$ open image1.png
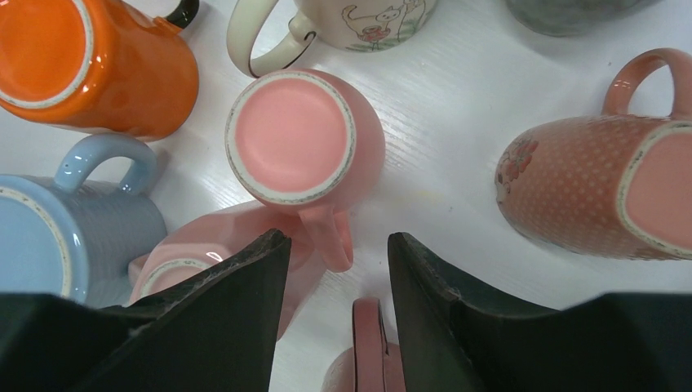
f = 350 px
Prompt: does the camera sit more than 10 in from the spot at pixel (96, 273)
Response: no

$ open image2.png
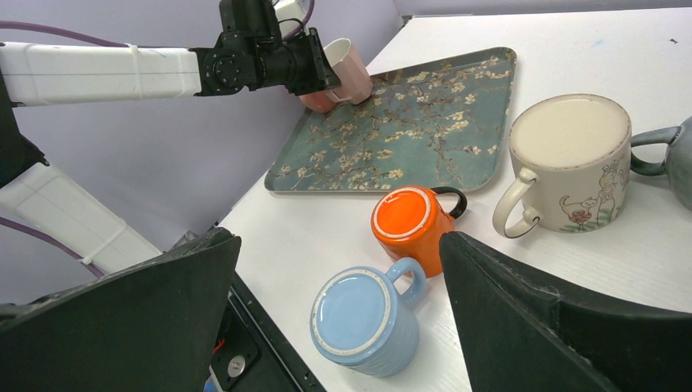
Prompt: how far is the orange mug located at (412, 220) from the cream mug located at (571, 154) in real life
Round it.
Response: Around 6 in.

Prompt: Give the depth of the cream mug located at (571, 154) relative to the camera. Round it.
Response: 12 in, roughly.

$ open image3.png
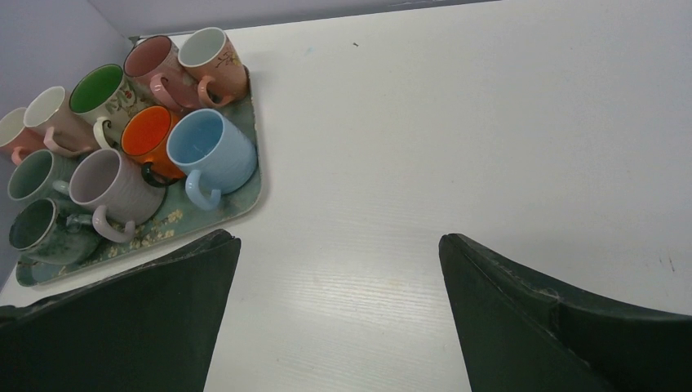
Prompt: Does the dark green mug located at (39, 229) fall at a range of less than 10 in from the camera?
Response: no

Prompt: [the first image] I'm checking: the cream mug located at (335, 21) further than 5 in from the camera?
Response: yes

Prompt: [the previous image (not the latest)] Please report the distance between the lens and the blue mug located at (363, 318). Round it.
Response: The blue mug located at (363, 318) sits about 14 in away.

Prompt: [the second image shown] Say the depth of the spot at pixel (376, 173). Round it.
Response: I'd say 23 in.

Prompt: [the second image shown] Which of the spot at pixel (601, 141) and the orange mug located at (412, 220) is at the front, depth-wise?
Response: The spot at pixel (601, 141) is the nearer one.

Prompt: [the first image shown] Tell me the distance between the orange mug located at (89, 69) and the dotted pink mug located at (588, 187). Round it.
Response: About 10 in apart.

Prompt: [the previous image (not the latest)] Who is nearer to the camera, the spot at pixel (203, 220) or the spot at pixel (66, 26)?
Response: the spot at pixel (66, 26)

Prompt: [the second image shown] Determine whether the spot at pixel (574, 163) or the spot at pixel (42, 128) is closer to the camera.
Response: It's the spot at pixel (574, 163).

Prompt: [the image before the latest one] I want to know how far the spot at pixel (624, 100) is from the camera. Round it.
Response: Depth: 17 in.

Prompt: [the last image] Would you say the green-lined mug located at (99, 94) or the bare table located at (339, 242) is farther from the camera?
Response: The green-lined mug is further.

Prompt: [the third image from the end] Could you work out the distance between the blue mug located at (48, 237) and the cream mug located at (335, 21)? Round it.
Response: I'd say 8 in.

